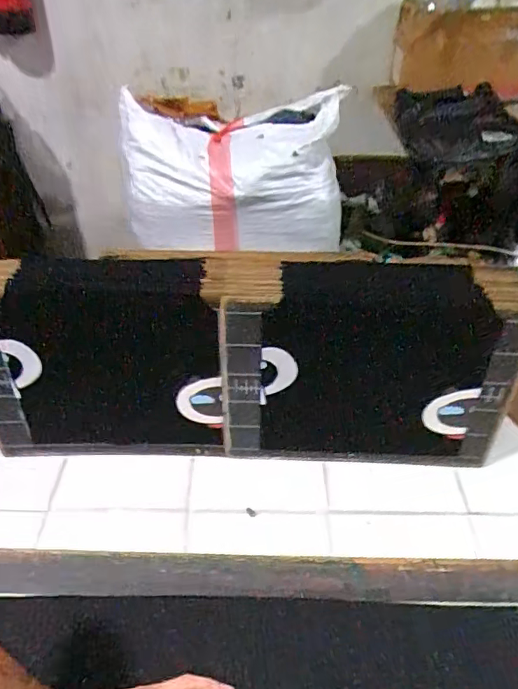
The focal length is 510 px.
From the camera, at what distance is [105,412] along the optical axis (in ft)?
5.11

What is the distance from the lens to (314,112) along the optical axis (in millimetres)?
1393

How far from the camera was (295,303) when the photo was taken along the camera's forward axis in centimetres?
131.9

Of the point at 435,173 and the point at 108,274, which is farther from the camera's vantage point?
the point at 435,173

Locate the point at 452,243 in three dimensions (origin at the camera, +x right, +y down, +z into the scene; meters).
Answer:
(0.669, -0.350, 1.762)

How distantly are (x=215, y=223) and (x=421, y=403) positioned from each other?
2.586 ft

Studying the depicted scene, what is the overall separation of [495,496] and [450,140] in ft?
3.72

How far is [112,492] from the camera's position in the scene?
157.9 centimetres

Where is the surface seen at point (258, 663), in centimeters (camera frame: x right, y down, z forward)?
(-0.1, 32.4, 52.5)

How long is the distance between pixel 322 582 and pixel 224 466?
107.7cm

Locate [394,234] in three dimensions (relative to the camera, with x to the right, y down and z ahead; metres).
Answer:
(0.509, -0.415, 1.907)

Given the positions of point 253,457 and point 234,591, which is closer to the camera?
point 234,591

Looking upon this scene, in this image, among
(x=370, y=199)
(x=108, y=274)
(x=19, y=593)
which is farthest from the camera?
(x=370, y=199)

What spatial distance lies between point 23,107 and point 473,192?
5.748 feet

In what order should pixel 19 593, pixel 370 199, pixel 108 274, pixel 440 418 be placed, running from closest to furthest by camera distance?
pixel 19 593 < pixel 108 274 < pixel 440 418 < pixel 370 199

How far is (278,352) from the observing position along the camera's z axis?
1.39 metres

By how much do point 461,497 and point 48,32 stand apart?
2.00 m

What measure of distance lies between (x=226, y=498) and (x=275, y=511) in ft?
0.49

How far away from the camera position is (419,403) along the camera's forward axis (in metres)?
1.49

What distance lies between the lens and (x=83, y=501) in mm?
1559

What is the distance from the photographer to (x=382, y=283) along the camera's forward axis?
4.313 ft

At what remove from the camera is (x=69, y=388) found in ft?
4.95
